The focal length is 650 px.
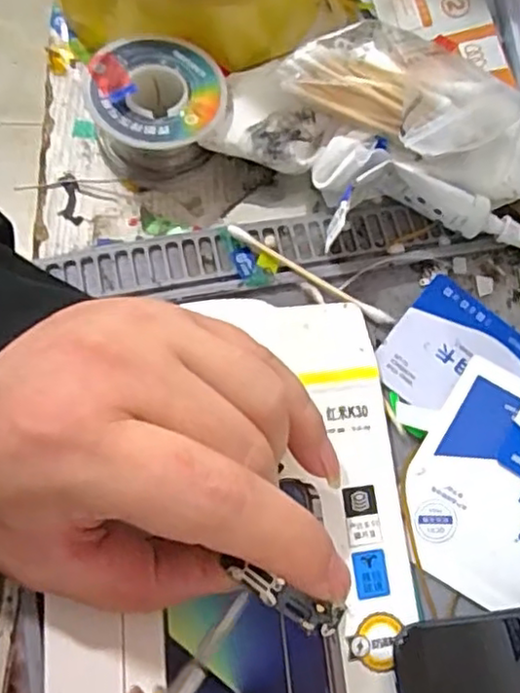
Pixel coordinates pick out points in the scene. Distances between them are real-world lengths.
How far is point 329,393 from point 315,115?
0.123 metres

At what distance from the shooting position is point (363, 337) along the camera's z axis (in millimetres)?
254

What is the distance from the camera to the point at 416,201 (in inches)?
10.39

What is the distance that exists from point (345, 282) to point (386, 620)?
0.129m

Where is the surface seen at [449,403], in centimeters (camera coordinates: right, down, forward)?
(7.5, 2.2, 24.6)

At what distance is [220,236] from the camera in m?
0.272

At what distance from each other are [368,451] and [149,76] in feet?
0.570

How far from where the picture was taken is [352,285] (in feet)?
0.868

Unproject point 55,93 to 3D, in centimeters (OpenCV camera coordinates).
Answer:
(-8.7, -11.0, 30.0)

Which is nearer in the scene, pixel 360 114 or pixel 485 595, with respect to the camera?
pixel 485 595

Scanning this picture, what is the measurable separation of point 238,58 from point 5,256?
146mm

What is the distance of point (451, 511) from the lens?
0.234 metres

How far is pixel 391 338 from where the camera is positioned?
25.7cm

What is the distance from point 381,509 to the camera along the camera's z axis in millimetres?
231

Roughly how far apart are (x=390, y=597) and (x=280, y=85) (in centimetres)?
20.3

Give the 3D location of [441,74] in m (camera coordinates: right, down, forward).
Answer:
(0.070, -0.104, 0.241)

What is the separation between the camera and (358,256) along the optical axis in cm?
27.0

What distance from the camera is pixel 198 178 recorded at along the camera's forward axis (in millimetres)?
287

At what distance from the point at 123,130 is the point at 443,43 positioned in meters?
0.129
